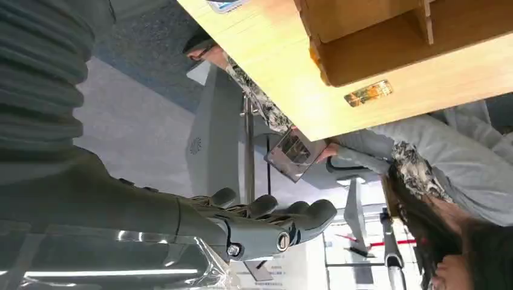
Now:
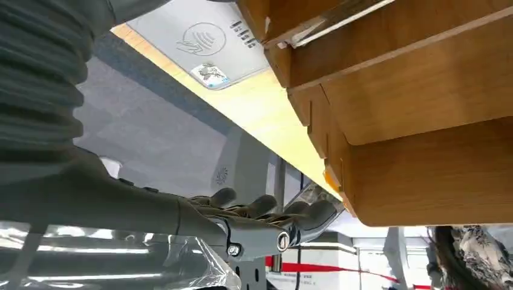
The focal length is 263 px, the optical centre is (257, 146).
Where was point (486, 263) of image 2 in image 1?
[417, 177]
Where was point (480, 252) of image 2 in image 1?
[413, 170]
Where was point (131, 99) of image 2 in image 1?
[93, 78]
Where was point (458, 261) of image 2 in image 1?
[401, 186]
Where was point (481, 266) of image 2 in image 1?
[415, 181]
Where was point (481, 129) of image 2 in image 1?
[397, 18]
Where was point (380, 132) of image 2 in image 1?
[340, 29]
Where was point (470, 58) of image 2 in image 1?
out of view
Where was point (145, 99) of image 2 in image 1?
[109, 77]
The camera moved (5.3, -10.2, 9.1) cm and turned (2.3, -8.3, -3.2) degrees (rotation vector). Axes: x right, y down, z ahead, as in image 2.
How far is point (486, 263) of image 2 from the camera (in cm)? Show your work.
In image 1: (417, 177)
Lens distortion: small
Without the rotation = (417, 177) rotated by (-2.3, 8.3, 3.2) degrees = (473, 203)
Shift in y = 203 - 263 = -60 px
Pixels from centre = 203 - 146 = 57 px
Depth = (focal length * move down - pixels from centre * move ahead) / shift = (263 * (-10.2) - 57 * 9.1) / (-60) = (-2682.6 - 518.7) / (-60) = -3201.3 / (-60) = 53.4 cm
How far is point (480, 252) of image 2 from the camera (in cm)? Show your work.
In image 1: (413, 170)
Lens distortion: small
Without the rotation = (413, 170) rotated by (-2.3, 8.3, 3.2) degrees = (469, 195)
Shift in y = 195 - 252 = -57 px
Pixels from centre = 195 - 146 = 49 px
Depth = (focal length * move down - pixels from centre * move ahead) / shift = (263 * (-10.2) - 49 * 9.1) / (-57) = (-2682.6 - 445.9) / (-57) = -3128.5 / (-57) = 54.9 cm
